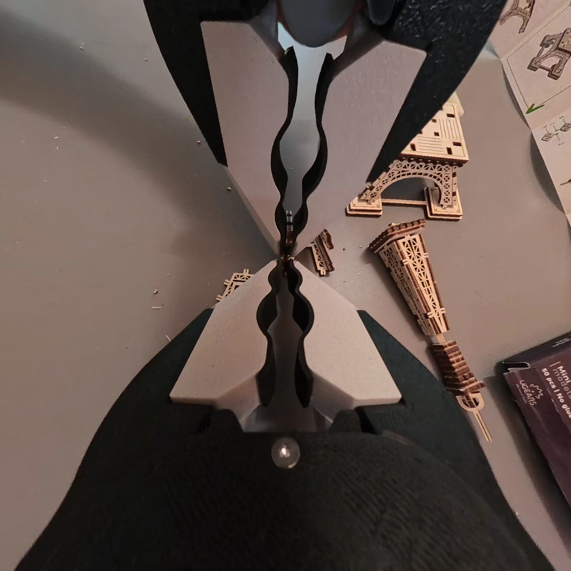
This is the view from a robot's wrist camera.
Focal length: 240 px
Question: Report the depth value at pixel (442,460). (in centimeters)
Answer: 5.2 centimeters

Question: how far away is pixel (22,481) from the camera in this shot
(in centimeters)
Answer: 11.7 centimeters

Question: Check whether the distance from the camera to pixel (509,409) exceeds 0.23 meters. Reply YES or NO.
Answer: NO

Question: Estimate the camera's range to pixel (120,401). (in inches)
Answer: 2.5 inches

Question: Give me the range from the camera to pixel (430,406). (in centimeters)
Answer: 6.2 centimeters

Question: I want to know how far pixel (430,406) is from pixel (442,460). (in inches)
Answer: 0.5 inches

